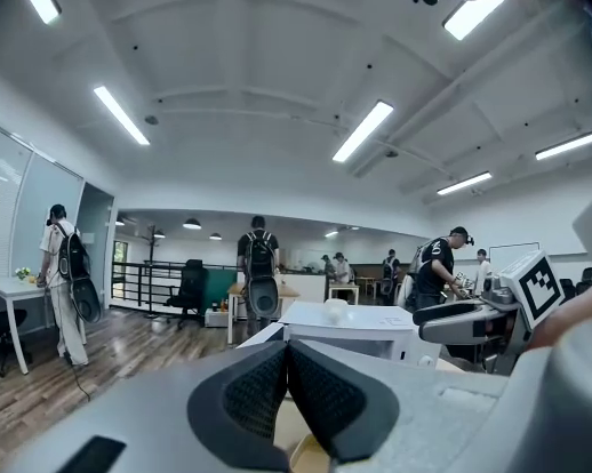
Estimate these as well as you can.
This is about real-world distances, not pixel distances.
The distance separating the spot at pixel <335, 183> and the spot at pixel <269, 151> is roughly one hundred sixty-eight centimetres.
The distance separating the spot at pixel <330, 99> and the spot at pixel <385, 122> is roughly one hundred four centimetres.
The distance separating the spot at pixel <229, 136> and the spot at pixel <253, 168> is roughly eighty-nine centimetres.
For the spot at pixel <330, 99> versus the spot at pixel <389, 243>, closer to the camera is the spot at pixel <330, 99>.
